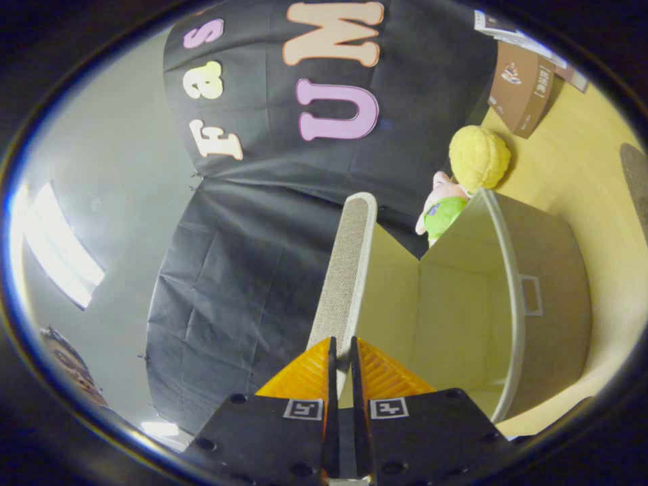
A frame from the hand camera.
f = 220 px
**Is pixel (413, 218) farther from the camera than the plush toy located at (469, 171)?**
Yes

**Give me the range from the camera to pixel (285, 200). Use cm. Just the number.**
106.5

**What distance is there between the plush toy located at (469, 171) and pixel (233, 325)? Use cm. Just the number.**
104.4

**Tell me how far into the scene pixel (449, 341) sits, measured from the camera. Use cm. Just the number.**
26.4

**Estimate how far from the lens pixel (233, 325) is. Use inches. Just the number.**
34.0

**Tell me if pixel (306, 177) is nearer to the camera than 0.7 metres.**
No

